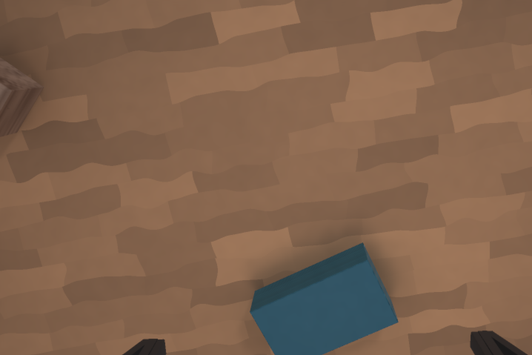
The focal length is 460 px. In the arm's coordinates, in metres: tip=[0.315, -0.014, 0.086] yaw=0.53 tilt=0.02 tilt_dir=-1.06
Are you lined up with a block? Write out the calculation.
Block: pixel (324, 305)
Going straight down, the gripper lands at: (314, 215)
Gap right in the picture ≈ 0.003 m
Gap up in the picture ≈ -0.043 m
Picture right, in the arm's axes = (cos(yaw), sin(yaw)) = (cos(0.53), sin(0.53)) = (0.863, 0.506)
Picture up, in the arm's axes = (-sin(yaw), cos(yaw)) = (-0.506, 0.863)
Move = gap right · picture right + gap up · picture up = 0.003 · (0.863, 0.506) + (-0.043) · (-0.506, 0.863) = (0.024, -0.036) m
Target = tip + move = (0.315, -0.014) + (0.024, -0.036) = (0.339, -0.050) m
Length of the move = √(0.024² + (-0.036)²) = 0.043 m
Lined up (within 0.02 m)? 0.043 ≥ 0.02, so no
